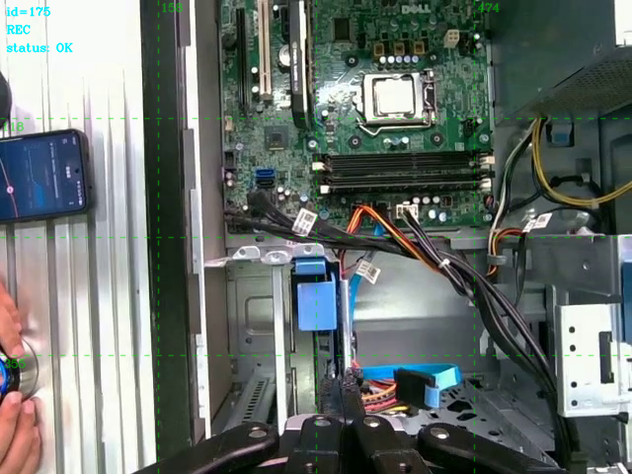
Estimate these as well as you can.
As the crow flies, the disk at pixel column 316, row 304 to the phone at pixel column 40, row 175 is 12.2 in.
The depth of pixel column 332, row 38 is 14.1 in.
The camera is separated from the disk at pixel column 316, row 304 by 8.5 in.
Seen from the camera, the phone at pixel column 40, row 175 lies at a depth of 14.2 in.
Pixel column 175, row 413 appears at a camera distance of 7.8 in.
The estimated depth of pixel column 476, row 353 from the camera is 14.7 in.
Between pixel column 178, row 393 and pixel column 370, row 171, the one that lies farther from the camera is pixel column 370, row 171.
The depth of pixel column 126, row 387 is 14.7 in.
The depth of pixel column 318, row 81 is 14.1 in.
